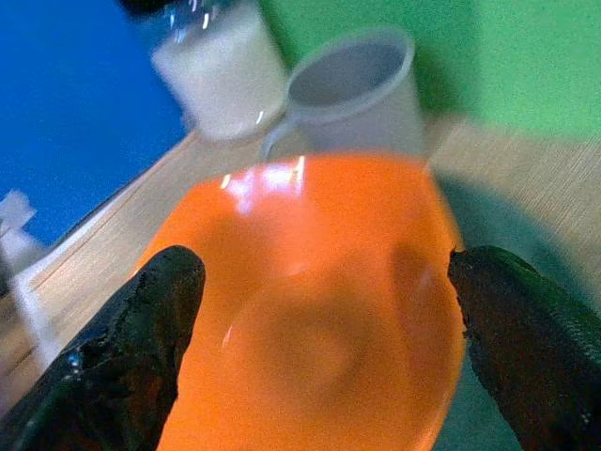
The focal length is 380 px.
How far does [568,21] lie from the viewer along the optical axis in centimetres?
17.5

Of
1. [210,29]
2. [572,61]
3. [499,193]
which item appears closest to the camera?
[572,61]

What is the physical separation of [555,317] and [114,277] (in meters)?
0.340

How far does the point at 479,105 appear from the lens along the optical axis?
241mm

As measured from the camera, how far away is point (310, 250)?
0.758 feet

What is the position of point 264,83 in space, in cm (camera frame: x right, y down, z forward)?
(-3.3, -12.7, 34.9)

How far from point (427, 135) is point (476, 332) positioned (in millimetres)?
218

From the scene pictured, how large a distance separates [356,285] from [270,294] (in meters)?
0.059

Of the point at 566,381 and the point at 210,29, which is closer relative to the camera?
the point at 566,381

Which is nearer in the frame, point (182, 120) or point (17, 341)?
point (17, 341)

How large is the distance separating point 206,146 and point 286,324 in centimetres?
25.0

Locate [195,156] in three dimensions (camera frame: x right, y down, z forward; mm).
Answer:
(-111, -69, 404)

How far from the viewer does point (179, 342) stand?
0.080m

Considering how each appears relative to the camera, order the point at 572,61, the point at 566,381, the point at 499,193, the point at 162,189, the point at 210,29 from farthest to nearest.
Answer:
the point at 162,189
the point at 210,29
the point at 499,193
the point at 572,61
the point at 566,381

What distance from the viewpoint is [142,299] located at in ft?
0.240

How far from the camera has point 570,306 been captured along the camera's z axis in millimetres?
66

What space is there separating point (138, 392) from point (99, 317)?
1.5 centimetres

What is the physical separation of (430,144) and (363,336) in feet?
0.503

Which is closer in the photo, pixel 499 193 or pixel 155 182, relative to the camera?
pixel 499 193

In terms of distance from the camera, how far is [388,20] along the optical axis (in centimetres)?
23.9

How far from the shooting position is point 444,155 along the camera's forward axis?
266 mm

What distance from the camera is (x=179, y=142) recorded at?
17.18 inches

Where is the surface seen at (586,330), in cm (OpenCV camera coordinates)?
(4.6, 1.7, 6.1)
